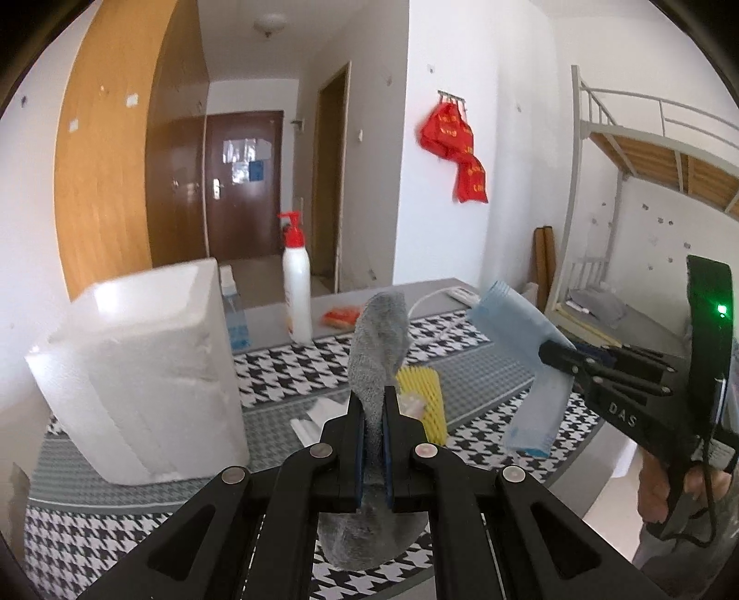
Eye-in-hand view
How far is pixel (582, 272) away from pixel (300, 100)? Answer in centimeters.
I'd say 359.2 cm.

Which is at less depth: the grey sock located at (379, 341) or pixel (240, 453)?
The grey sock located at (379, 341) is in front.

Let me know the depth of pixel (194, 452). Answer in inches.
That's 7.5 in.

